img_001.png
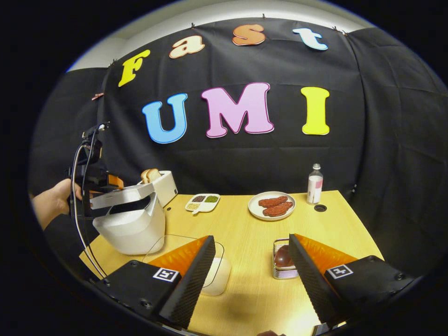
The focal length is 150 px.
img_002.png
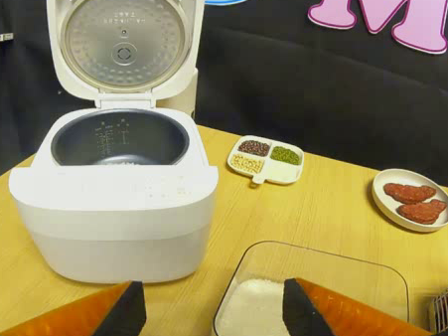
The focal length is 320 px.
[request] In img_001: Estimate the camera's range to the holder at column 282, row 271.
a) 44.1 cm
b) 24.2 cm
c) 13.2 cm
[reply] b
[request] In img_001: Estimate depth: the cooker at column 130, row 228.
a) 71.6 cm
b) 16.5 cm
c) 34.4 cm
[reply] c
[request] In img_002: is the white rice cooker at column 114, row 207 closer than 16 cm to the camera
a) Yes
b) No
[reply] b
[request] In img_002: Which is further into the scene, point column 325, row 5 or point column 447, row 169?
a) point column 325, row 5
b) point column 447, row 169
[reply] b
